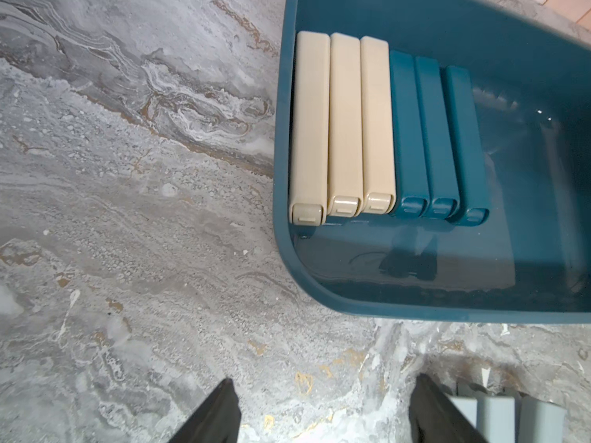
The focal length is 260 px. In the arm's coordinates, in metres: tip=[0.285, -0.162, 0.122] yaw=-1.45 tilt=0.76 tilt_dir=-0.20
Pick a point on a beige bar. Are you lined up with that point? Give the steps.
Beige bar: at (307, 212)
Going straight down, the gripper lands at: (284, 344)
Gap right in the picture ≈ 0.008 m
Gap up in the picture ≈ 0.086 m
Picture right, in the arm's axes = (cos(yaw), sin(yaw)) = (cos(-1.45), sin(-1.45)) = (0.121, -0.993)
Picture up, in the arm's axes = (-sin(yaw), cos(yaw)) = (0.993, 0.121)
Move = gap right × picture right + gap up × picture up = 0.008 × (0.121, -0.993) + 0.086 × (0.993, 0.121) = (0.086, 0.002) m
Goal = tip + move = (0.285, -0.162) + (0.086, 0.002) = (0.371, -0.160) m
Distance to move = √(0.086² + 0.002²) = 0.086 m
Lined up (within 0.02 m)? 0.086 ≥ 0.02, so no
